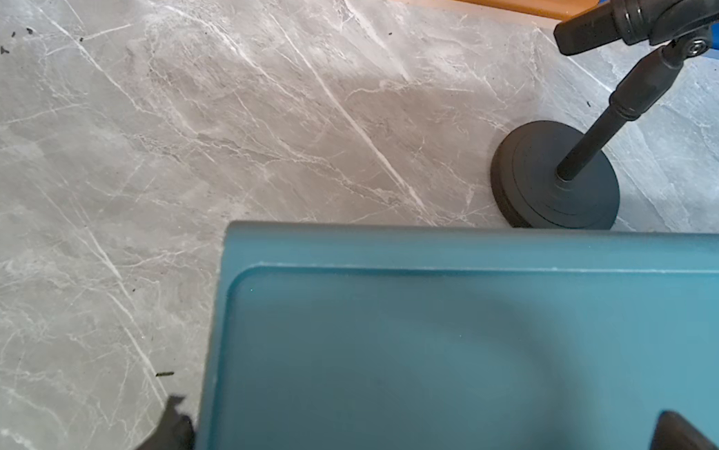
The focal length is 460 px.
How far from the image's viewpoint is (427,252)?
0.118m

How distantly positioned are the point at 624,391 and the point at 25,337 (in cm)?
33.7

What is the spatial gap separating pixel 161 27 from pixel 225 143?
124 millimetres

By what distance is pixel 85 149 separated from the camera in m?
0.369

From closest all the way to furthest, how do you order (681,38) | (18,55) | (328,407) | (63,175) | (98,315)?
(328,407) < (681,38) < (98,315) < (63,175) < (18,55)

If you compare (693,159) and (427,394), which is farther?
(693,159)

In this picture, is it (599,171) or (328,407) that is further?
(599,171)

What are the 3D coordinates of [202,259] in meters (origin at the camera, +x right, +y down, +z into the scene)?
(-0.104, 0.020, 0.345)

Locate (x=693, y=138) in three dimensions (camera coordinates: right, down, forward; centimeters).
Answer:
(34.0, -8.2, 41.9)

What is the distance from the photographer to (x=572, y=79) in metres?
0.434

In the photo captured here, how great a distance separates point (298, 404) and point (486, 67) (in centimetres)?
39.6

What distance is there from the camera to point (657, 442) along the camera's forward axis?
0.091m

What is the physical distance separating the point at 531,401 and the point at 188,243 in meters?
0.288

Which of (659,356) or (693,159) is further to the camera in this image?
(693,159)

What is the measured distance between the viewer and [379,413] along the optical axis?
0.106 m

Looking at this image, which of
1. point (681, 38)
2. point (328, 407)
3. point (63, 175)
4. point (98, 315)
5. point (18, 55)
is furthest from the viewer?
point (18, 55)

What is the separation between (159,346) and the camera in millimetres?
323

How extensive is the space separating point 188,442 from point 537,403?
7.4 cm

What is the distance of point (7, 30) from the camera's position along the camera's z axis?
0.401 meters

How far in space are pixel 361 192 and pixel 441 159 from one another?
75mm

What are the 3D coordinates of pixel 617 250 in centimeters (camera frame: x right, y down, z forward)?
(7.3, 0.7, 12.1)

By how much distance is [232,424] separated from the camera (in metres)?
0.103

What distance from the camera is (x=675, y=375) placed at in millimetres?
112
